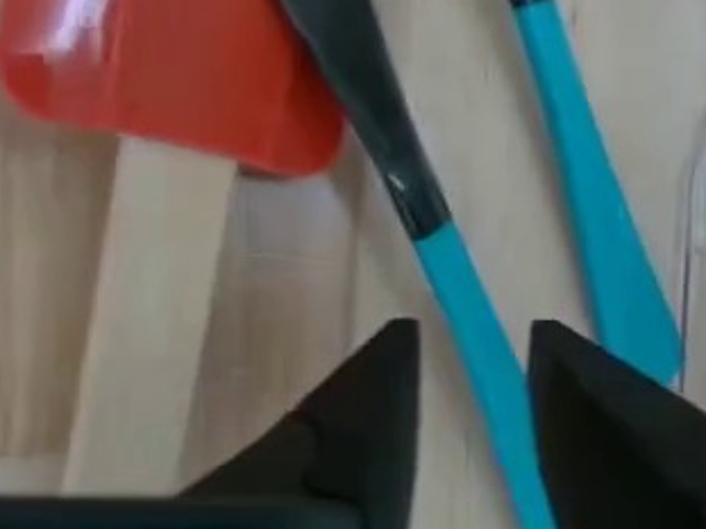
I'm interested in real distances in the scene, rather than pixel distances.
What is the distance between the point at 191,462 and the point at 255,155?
62mm

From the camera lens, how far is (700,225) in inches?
7.51

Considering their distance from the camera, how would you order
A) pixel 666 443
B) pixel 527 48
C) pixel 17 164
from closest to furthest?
1. pixel 666 443
2. pixel 17 164
3. pixel 527 48

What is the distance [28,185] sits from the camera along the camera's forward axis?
0.138 meters

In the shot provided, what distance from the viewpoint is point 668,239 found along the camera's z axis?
18.8cm

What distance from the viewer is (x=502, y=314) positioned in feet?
0.565

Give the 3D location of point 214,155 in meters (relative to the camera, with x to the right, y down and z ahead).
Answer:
(-0.026, -0.021, 0.141)

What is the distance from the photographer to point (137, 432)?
0.473 ft

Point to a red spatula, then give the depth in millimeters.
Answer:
[169, 5], 126 millimeters

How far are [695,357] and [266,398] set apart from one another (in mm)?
115

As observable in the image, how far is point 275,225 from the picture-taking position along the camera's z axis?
15.3 centimetres

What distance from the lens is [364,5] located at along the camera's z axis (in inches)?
5.42

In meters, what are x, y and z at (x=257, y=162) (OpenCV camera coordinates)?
(-0.017, -0.019, 0.138)

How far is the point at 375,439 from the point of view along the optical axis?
2.75 inches

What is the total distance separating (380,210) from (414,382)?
0.072 m

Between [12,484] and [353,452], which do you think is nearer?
[353,452]

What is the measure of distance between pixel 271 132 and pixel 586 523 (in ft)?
0.287

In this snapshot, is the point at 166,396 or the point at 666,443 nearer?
the point at 666,443
